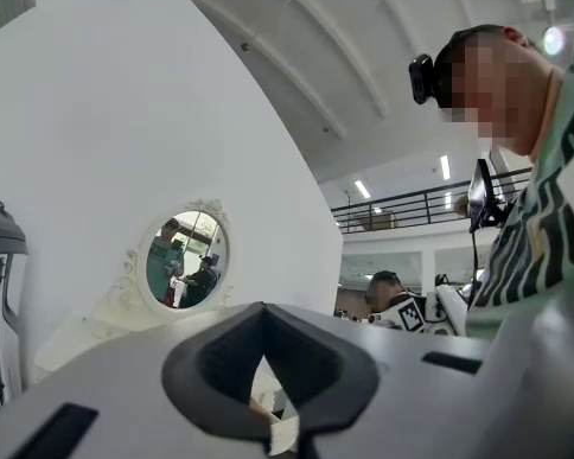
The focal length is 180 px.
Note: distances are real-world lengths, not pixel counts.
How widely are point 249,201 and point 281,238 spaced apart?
0.420 meters

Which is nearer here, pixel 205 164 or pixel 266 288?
pixel 205 164

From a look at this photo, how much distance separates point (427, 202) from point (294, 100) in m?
4.493

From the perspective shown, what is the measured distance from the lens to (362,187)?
18.415ft

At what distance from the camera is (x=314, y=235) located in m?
1.866

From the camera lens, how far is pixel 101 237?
0.574 metres

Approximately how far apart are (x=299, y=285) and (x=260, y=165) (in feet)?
3.567

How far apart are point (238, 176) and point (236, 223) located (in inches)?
13.71

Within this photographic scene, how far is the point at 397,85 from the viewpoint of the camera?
11.928ft

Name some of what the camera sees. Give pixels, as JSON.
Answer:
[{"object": "mirror", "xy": [186, 257]}]

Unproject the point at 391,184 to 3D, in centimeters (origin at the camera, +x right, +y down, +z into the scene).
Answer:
(312.3, -127.8, 491.7)

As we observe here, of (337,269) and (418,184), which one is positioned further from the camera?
(418,184)

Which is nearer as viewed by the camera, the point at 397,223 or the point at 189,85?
the point at 189,85

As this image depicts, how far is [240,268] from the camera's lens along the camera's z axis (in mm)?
1124

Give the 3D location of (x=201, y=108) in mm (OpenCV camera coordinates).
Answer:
(-586, -855, 1005)

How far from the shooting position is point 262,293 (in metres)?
1.249

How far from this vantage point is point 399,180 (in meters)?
4.758

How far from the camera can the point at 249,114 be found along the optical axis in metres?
1.362
